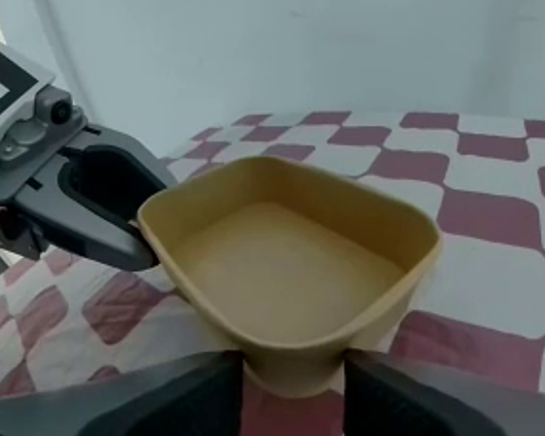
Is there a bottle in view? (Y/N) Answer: N
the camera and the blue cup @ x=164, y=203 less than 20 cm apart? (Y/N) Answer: I can't tell, because I don't see any blue cup.
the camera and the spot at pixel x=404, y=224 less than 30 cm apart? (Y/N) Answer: Y
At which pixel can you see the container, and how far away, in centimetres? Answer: x=289, y=261, 16.0 cm
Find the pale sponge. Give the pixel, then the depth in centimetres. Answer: I can't tell, because I don't see any pale sponge.
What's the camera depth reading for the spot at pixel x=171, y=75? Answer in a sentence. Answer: Seen from the camera, the spot at pixel x=171, y=75 lies at a depth of 62.3 cm.
